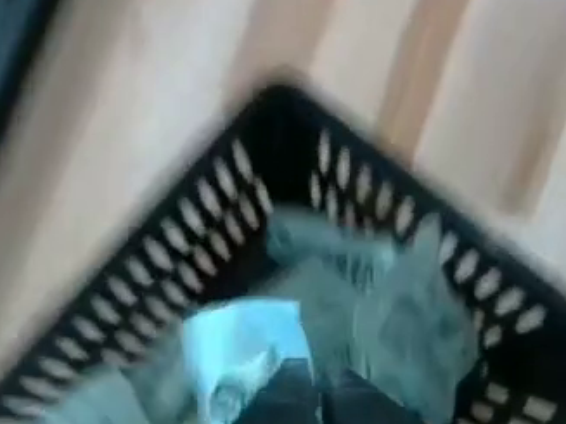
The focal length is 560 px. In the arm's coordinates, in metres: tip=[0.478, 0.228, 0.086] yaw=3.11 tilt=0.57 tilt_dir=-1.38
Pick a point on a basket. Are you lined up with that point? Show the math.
Basket: pixel (288, 158)
Spot straight below the gripper: (334, 400)
Offset right in the image ≈ -0.010 m
Offset up in the image ≈ 0.067 m
Image right, in the arm's axes = (cos(yaw), sin(yaw)) = (cos(3.11), sin(3.11)) = (-1.000, 0.032)
Image up, in the arm's axes = (-sin(yaw), cos(yaw)) = (-0.032, -1.000)
Move = offset right · image right + offset up · image up = -0.010 · (-1.000, 0.032) + 0.067 · (-0.032, -1.000) = (0.008, -0.067) m
Goal = tip + move = (0.478, 0.228) + (0.008, -0.067) = (0.486, 0.161) m
Distance to move = √(0.008² + (-0.067)²) = 0.067 m
Lined up (within 0.02 m)? 0.067 ≥ 0.02, so no
